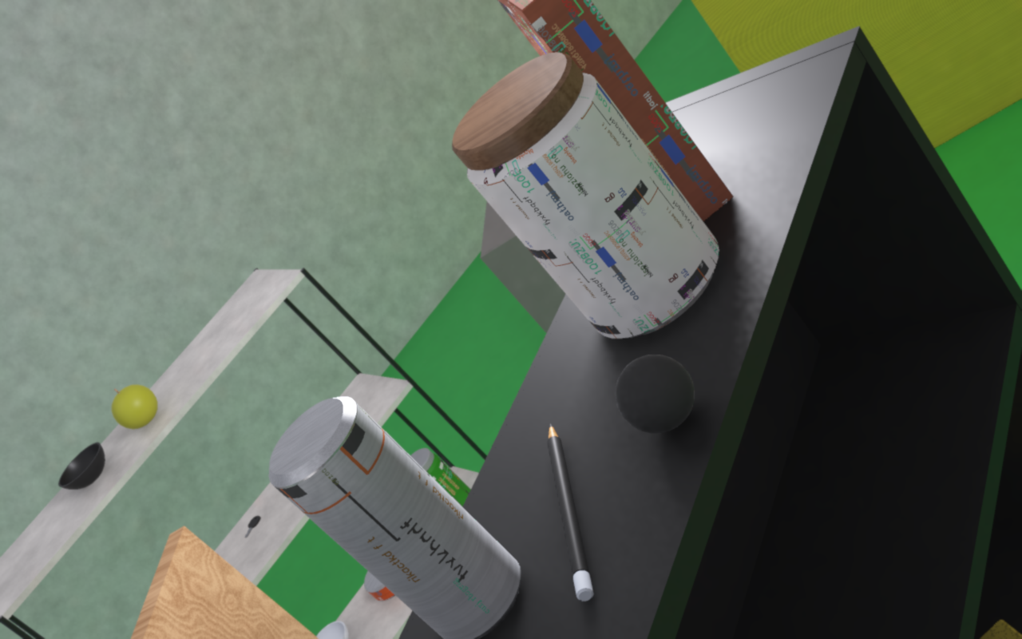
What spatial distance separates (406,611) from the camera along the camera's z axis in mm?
2115

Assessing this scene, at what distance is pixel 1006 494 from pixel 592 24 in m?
0.622

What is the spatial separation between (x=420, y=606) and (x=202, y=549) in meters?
0.674

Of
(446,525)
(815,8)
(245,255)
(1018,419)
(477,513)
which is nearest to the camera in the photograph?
(446,525)

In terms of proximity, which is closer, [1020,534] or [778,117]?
[778,117]

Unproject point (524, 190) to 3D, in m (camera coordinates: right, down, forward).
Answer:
(0.007, -0.068, 0.649)

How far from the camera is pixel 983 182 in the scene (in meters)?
2.887

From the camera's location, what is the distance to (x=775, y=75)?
0.834 meters

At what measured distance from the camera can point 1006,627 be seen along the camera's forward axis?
3.239 ft

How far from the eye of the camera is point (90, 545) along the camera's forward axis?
369.5cm

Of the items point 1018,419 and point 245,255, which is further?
point 245,255

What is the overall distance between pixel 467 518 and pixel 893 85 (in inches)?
17.33

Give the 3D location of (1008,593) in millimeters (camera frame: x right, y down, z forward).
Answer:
(420, 231, 1043)

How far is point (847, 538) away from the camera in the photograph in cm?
85.0

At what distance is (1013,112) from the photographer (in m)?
3.007

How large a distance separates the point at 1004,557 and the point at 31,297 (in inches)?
122.36

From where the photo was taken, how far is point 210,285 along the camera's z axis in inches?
152.66
